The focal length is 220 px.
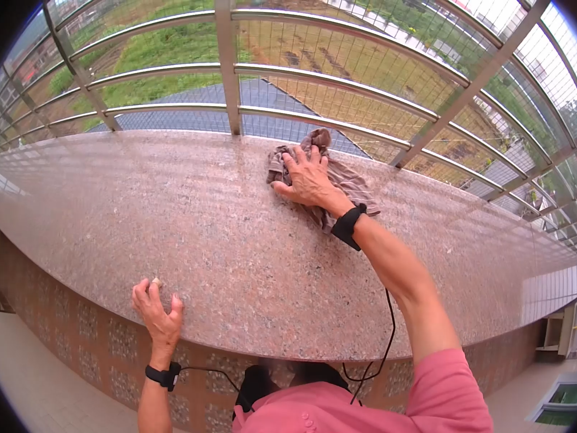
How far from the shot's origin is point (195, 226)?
0.424 metres

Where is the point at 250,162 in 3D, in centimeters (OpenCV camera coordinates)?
(-8.5, -12.0, 48.0)

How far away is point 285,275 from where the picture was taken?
0.411 m

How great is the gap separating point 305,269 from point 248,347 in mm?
191

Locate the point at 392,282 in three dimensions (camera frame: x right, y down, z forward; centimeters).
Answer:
(15.0, 9.5, 28.8)

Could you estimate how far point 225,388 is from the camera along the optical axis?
0.948 metres

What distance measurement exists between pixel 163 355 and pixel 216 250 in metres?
0.235

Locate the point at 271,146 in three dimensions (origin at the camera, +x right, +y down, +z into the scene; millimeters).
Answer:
(-41, -164, 500)

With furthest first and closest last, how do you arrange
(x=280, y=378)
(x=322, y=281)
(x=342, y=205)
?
(x=280, y=378)
(x=322, y=281)
(x=342, y=205)

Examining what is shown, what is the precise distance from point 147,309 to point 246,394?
2.876ft

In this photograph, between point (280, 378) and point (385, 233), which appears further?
point (280, 378)

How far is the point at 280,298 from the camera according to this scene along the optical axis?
397 millimetres

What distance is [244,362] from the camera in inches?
40.75

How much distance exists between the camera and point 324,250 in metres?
0.433

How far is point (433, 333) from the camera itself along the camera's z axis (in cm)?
19.0

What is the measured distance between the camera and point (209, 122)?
504 millimetres

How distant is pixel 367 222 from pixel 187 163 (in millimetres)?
404

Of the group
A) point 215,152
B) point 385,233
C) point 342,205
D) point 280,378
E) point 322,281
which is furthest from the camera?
point 280,378

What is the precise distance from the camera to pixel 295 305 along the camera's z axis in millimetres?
394

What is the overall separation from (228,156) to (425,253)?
51.3 cm

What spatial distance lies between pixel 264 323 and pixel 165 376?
231 millimetres

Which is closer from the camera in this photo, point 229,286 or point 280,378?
point 229,286

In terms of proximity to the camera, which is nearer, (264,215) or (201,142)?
(264,215)
